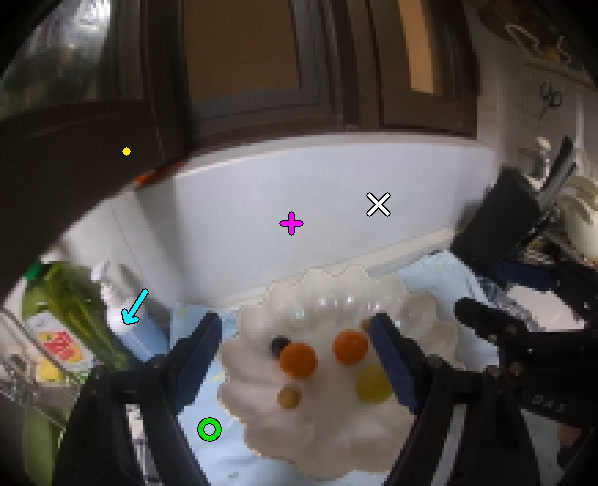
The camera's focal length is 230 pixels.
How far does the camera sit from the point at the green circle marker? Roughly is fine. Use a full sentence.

In camera coordinates, the point at the green circle marker has a depth of 21 centimetres.

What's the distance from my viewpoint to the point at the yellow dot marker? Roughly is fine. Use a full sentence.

The z-distance from the camera to the point at the yellow dot marker is 13 centimetres.

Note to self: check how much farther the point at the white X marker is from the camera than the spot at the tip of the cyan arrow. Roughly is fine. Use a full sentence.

Depth-wise, the point at the white X marker exceeds the spot at the tip of the cyan arrow by 12 centimetres.

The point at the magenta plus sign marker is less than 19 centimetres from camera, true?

Nope.

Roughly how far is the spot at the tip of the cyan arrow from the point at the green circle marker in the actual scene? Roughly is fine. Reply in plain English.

Straight-line distance, the spot at the tip of the cyan arrow to the point at the green circle marker: 17 centimetres.

